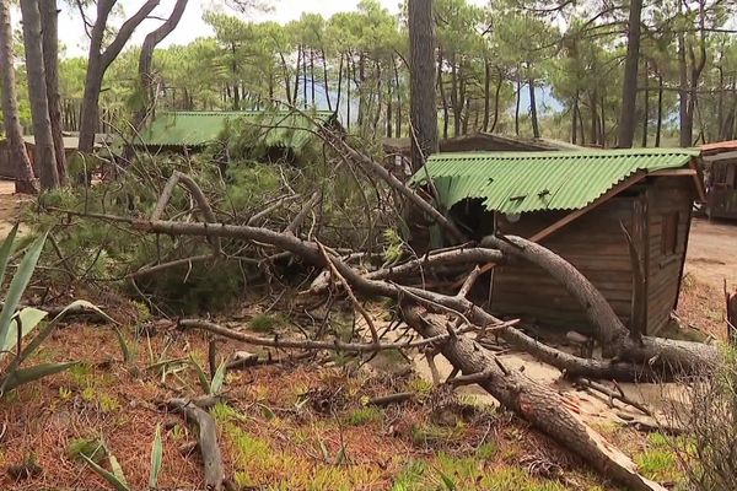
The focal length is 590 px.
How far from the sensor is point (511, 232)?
8758mm

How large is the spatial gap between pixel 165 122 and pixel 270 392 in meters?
8.61

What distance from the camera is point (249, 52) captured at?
109 feet

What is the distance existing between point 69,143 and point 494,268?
26.7m

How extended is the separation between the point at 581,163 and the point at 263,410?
6.47 m

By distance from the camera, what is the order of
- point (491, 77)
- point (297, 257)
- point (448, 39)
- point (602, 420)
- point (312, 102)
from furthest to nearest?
1. point (491, 77)
2. point (448, 39)
3. point (312, 102)
4. point (297, 257)
5. point (602, 420)

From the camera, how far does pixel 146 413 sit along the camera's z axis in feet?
12.0

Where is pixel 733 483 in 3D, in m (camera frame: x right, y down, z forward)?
(1.51, 0.98, 2.45)

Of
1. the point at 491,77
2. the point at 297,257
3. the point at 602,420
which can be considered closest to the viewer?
the point at 602,420

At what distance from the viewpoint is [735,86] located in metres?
34.6

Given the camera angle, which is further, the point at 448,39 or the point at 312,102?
the point at 448,39

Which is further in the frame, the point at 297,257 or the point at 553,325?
the point at 553,325

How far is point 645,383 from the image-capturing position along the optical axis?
596cm

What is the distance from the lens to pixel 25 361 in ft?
13.3

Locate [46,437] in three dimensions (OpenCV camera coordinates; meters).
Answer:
(-1.69, 1.01, 3.11)

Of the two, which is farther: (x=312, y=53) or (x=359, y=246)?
(x=312, y=53)

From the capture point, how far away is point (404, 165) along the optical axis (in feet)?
36.9

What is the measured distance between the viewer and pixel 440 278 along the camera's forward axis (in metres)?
9.12

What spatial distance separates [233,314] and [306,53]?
119 feet

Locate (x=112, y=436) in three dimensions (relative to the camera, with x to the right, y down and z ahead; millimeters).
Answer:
(-1420, 1059, 3291)

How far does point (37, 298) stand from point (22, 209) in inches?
162

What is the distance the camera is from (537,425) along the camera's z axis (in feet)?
13.5

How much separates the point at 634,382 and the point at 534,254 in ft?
6.45
